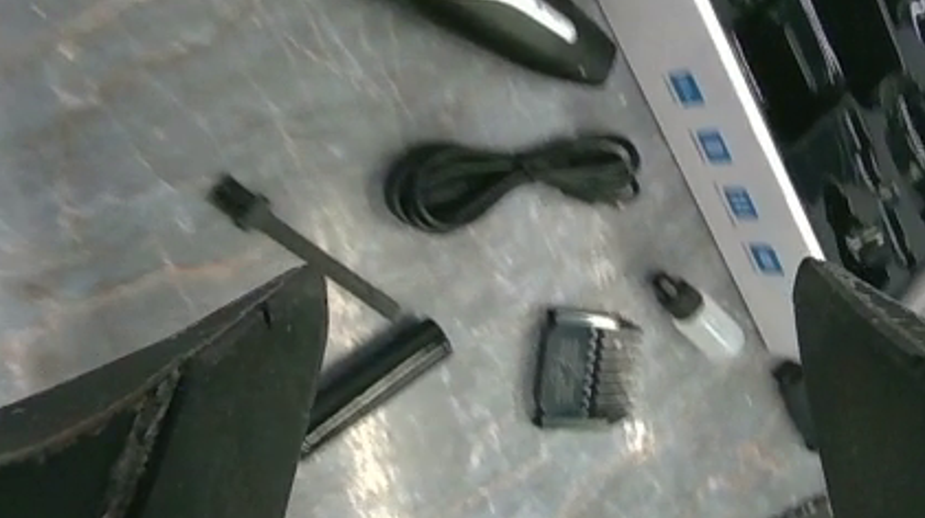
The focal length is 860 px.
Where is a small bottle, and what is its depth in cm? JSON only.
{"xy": [699, 317], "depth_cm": 38.8}
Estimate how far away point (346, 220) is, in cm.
31.9
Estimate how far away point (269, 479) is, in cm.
11.8
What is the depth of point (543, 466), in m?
0.360
